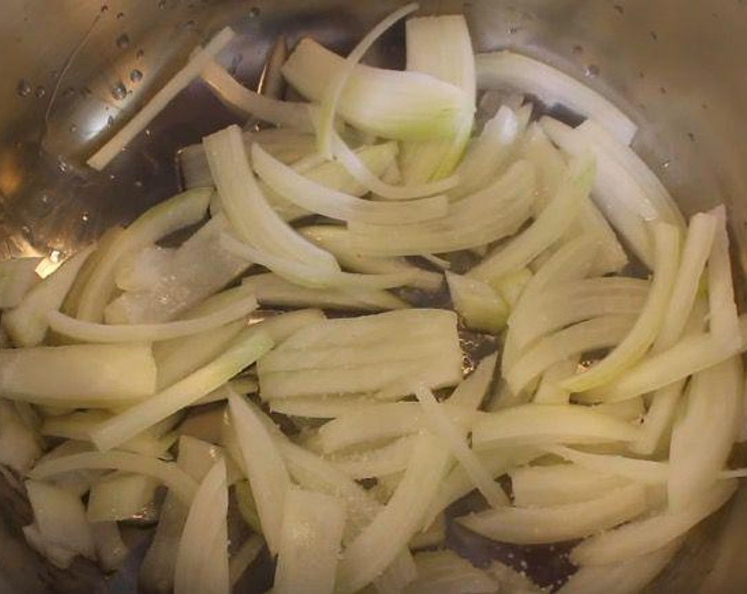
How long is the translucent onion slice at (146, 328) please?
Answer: Around 52 mm
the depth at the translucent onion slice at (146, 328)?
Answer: Around 389 mm
